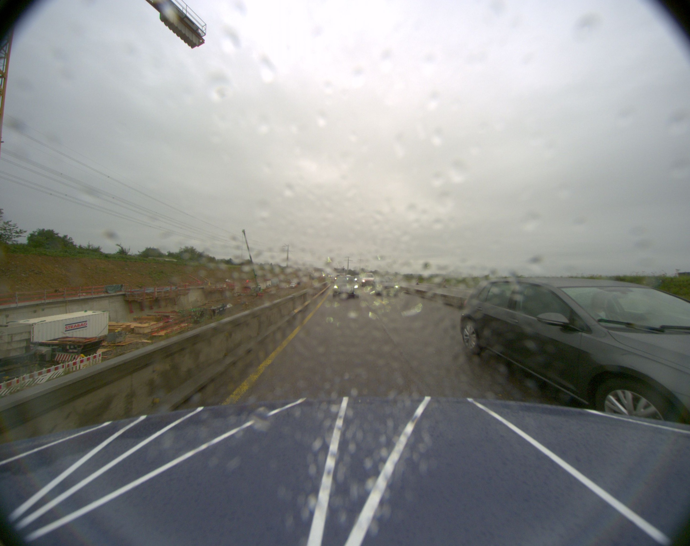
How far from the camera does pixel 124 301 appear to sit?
118 ft

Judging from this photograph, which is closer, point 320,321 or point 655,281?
point 320,321

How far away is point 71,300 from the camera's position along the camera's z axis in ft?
96.2

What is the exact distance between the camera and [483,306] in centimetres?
487

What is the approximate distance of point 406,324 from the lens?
8047mm

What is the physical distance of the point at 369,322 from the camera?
8.45 metres

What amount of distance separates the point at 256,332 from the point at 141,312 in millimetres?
45199

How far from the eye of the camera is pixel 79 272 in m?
36.7

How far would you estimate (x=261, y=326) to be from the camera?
583cm

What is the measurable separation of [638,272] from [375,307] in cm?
2522

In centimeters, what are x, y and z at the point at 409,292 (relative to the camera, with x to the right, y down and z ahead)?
(526, 135, 2015)

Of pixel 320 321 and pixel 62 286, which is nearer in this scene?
pixel 320 321

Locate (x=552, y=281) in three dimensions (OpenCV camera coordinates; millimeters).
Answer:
(21866, 562, 25696)

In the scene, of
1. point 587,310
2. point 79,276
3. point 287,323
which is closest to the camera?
point 587,310

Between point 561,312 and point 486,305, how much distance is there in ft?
3.82

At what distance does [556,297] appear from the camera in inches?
134

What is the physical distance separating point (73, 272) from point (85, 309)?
10214mm

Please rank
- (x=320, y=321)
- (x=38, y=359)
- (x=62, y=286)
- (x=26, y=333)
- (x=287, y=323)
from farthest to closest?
(x=62, y=286) > (x=38, y=359) > (x=26, y=333) > (x=320, y=321) > (x=287, y=323)

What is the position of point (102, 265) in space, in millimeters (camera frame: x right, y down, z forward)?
(-42188, -1737, 41825)

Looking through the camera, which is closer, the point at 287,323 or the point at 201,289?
the point at 287,323

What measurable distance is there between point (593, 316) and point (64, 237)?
90.2 metres

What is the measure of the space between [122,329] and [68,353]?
5.09m

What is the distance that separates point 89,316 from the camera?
24065mm
